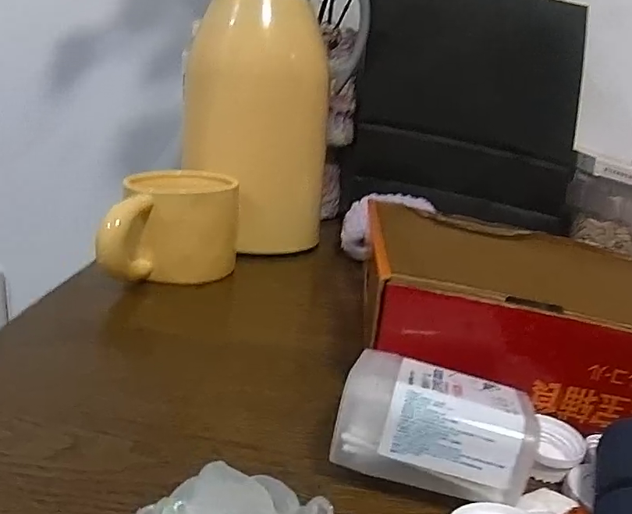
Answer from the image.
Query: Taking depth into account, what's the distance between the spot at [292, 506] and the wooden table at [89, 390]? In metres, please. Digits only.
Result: 0.182
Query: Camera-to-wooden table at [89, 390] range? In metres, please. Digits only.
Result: 0.284
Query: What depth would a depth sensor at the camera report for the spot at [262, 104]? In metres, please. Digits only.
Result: 0.499
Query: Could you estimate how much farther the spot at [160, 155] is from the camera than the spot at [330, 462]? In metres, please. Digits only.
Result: 0.551
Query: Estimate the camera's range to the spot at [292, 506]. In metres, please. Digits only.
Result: 0.142
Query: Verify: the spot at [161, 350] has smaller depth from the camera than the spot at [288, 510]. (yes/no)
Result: No
